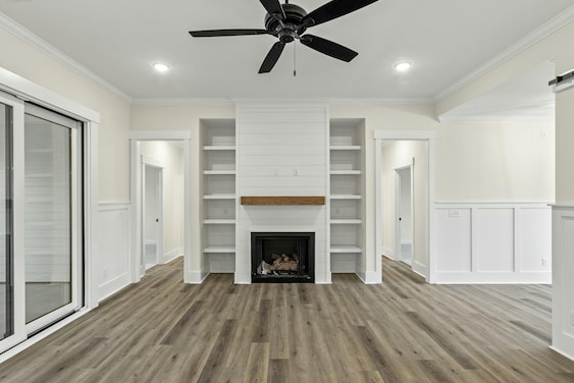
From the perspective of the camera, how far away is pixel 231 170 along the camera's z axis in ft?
16.5

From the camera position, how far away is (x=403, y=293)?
414cm

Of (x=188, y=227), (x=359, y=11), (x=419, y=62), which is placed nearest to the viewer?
(x=359, y=11)

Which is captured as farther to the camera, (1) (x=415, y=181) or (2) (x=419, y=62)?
(1) (x=415, y=181)

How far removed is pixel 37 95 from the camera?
8.93 ft

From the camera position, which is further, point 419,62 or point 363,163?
point 363,163

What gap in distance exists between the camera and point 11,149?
2526 mm

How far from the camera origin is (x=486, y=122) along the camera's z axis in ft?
15.3

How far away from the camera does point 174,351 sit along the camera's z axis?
2.49 meters

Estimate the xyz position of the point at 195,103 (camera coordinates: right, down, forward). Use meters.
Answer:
(-1.37, -1.31, 4.66)

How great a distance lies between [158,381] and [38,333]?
152cm

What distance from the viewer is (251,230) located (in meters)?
4.66

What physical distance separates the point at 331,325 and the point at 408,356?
30.7 inches

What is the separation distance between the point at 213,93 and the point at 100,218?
2.20 metres

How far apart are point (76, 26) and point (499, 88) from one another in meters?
4.19

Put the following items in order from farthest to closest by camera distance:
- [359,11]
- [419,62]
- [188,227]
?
1. [188,227]
2. [419,62]
3. [359,11]

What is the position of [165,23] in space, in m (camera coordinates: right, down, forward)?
(-1.02, -1.40, 2.62)

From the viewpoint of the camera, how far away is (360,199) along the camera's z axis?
4.88 metres

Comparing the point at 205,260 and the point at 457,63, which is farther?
the point at 205,260

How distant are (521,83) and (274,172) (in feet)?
10.1

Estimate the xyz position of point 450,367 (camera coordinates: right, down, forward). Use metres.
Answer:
(1.20, 1.30, 2.33)

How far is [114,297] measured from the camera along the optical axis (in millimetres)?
3865

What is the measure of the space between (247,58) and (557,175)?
3013 millimetres
